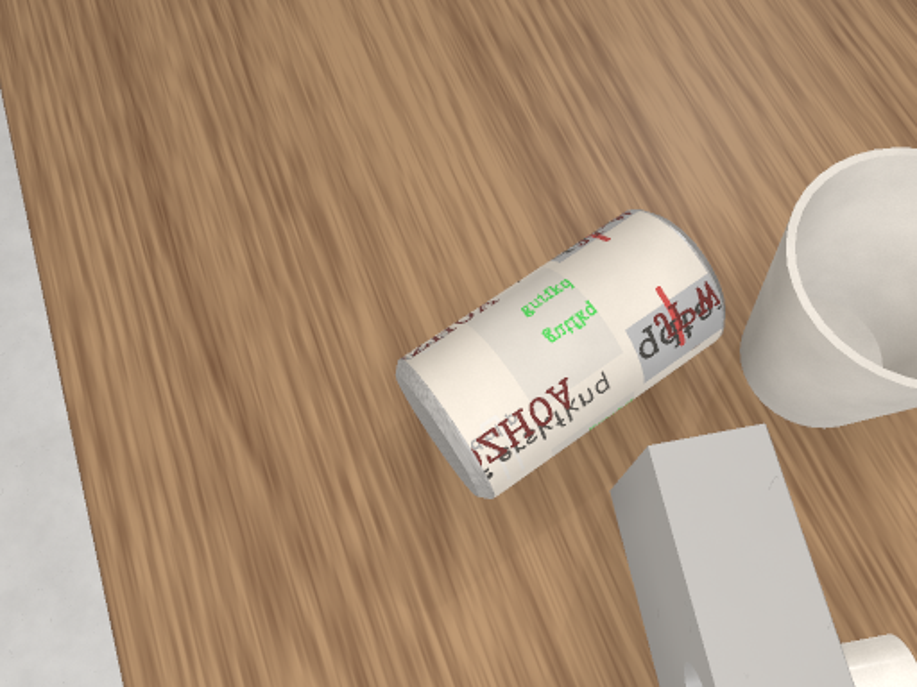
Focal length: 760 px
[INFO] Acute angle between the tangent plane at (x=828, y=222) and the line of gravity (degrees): 8°
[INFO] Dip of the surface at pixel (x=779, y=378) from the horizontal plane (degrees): 82°
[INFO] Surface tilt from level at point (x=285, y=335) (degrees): 0°
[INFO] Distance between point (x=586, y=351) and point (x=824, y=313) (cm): 14 centimeters
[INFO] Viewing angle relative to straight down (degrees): 21°
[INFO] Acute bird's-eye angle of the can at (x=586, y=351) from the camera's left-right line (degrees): 35°
